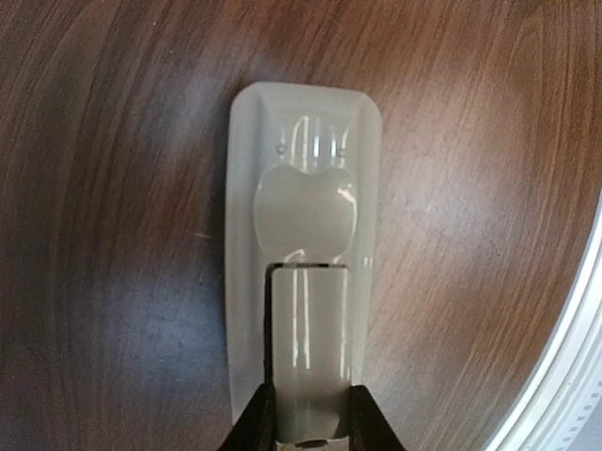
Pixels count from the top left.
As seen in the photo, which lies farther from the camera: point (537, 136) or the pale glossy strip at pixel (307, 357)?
point (537, 136)

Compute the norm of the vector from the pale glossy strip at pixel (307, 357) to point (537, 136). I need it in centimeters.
approx. 14.3 cm

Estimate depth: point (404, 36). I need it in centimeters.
approx. 10.6 cm

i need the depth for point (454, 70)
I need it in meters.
approx. 0.111 m

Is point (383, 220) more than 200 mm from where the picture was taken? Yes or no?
no

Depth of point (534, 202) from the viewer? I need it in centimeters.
approx. 12.6 cm

